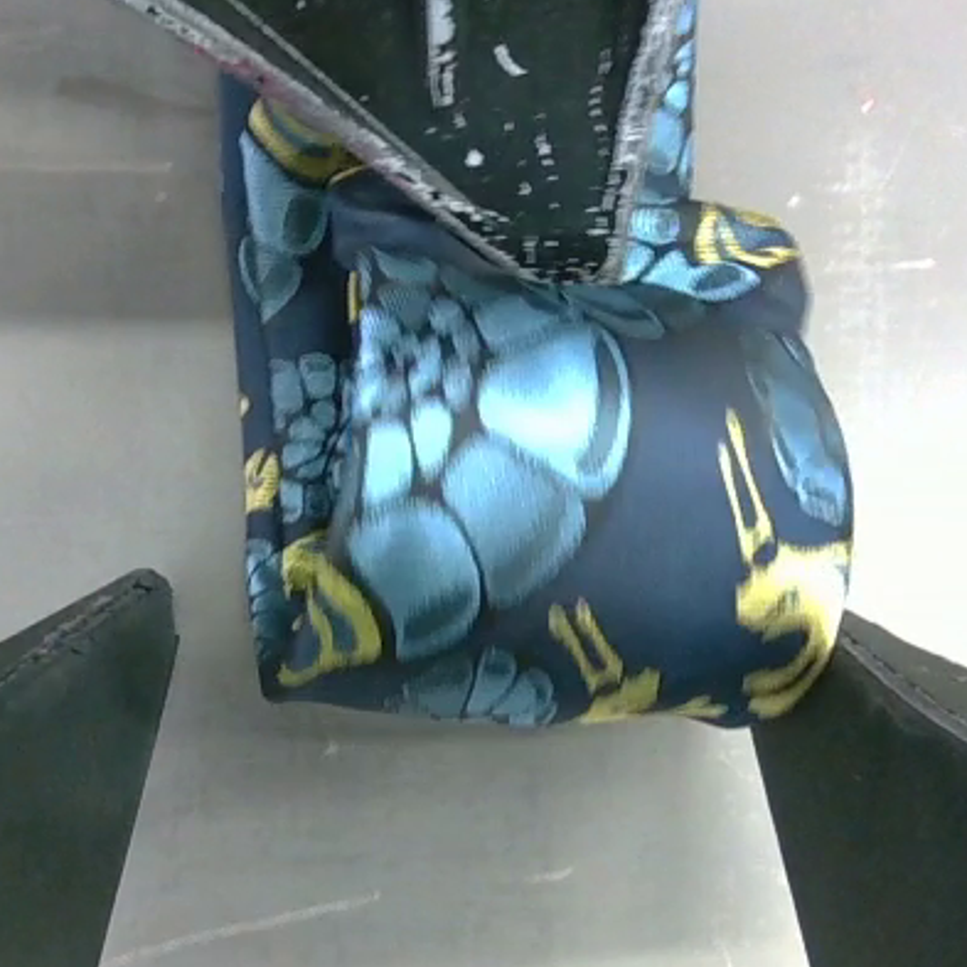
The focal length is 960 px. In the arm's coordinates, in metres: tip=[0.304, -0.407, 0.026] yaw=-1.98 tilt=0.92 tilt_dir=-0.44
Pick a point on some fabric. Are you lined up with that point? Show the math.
Fabric: pixel (542, 503)
Spot straight below the gripper: (449, 592)
Offset right in the picture ≈ 0.009 m
Offset up in the picture ≈ 0.013 m
Picture right, in the arm's axes = (cos(yaw), sin(yaw)) = (cos(-1.98), sin(-1.98)) = (-0.398, -0.917)
Picture up, in the arm's axes = (-sin(yaw), cos(yaw)) = (0.917, -0.398)
Move = offset right * picture right + offset up * picture up = 0.009 * (-0.398, -0.917) + 0.013 * (0.917, -0.398) = (0.008, -0.013) m
New position = tip + move = (0.304, -0.407) + (0.008, -0.013) = (0.312, -0.420) m
Length of the move = sqrt(0.008^2 + (-0.013)^2) = 0.015 m
Lined up (within 0.02 m)? 0.015 < 0.02, so yes
